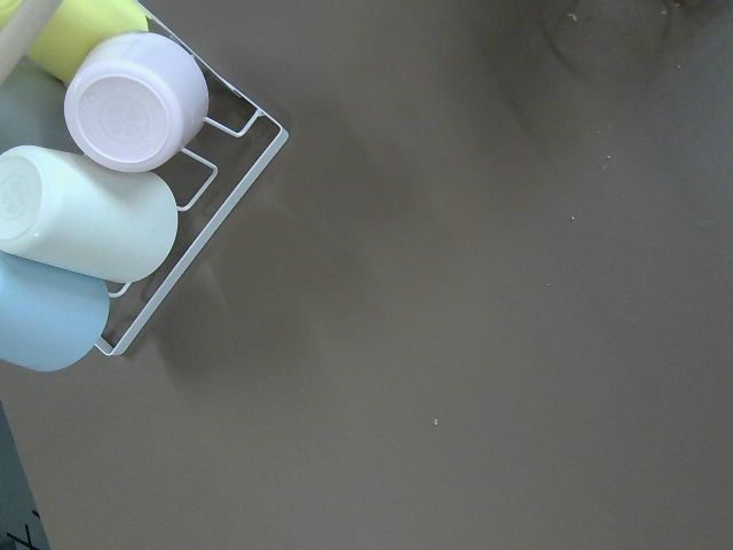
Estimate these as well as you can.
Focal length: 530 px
pixel (6, 410) depth - 45 cm
pixel (544, 334) depth - 37 cm
pixel (451, 301) depth - 38 cm
pixel (245, 518) depth - 40 cm
